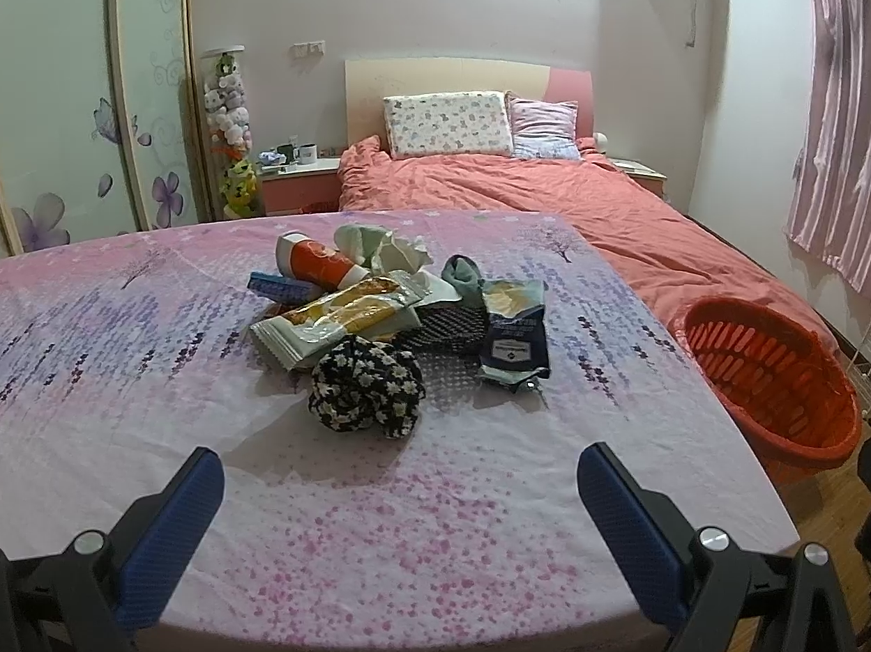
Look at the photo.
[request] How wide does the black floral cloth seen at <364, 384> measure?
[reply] ~6.8 centimetres
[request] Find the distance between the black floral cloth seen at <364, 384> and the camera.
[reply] ~25.2 centimetres
